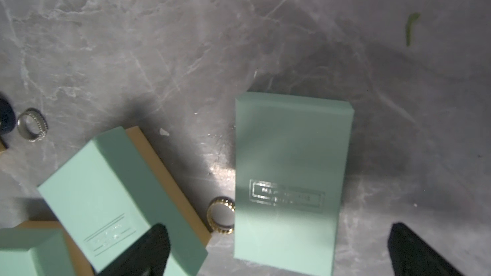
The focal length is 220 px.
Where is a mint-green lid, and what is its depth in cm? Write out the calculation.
Location: (292, 131)
Endpoints: (236, 177), (341, 190)
Apparent span = sqrt((341 - 236)^2 + (190 - 177)^2) = 106 px
True span: about 4.8 cm
Depth = focal length * true span / apparent span = 220 * 4.8 / 106 = 10.0 cm
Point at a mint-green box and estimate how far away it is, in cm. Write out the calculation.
Location: (106, 197)
Endpoints: (81, 251), (166, 193)
Apparent span = sqrt((166 - 81)^2 + (251 - 193)^2) = 103 px
True span: about 5.3 cm
Depth = focal length * true span / apparent span = 220 * 5.3 / 103 = 11.3 cm
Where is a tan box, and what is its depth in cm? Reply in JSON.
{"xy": [84, 270], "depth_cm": 15.5}
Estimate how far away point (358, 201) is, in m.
0.115
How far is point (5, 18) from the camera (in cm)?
13.5
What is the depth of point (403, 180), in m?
0.109
